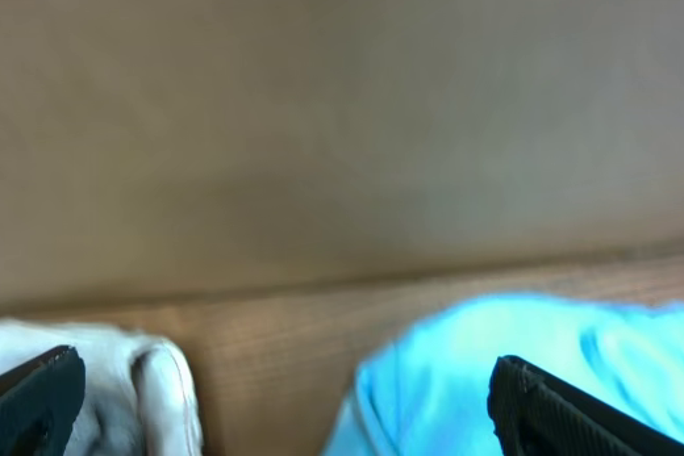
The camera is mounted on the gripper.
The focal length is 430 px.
<question>Going 9 in along the direction the fingers point: short of the light blue T-shirt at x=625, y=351 still?</question>
<answer>No.</answer>
<question>Is the light blue T-shirt leftward or rightward of the gripper?</question>
<answer>Right.</answer>
